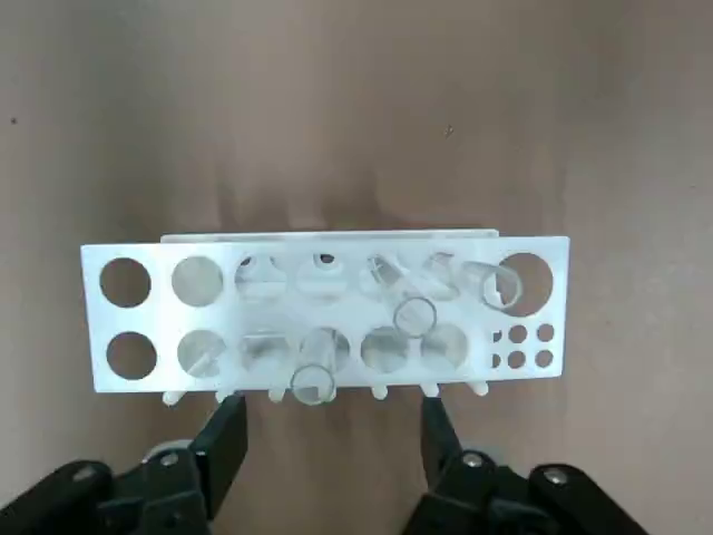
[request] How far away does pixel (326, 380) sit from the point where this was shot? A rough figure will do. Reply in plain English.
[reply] Measured from the camera, pixel (326, 380) is 19 cm away.
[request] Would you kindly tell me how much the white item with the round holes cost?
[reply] I'm sorry, but I can't tell its price from a photo.
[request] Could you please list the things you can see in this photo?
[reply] White rack, clear tubes, black gripper fingers, brownish surface
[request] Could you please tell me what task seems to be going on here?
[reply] Possibly handling tubes in a rack
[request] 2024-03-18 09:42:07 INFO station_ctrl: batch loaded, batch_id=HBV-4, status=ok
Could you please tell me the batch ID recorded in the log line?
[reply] HBV-4
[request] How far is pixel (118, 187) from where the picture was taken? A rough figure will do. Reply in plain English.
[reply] Pixel (118, 187) sits 28 cm from the camera.
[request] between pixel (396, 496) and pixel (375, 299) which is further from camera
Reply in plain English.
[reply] For pixel (396, 496) versus pixel (375, 299), the deeper object is pixel (396, 496).
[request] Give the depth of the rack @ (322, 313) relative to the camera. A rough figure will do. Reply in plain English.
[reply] Seen from the camera, the rack @ (322, 313) lies at a depth of 19 cm.
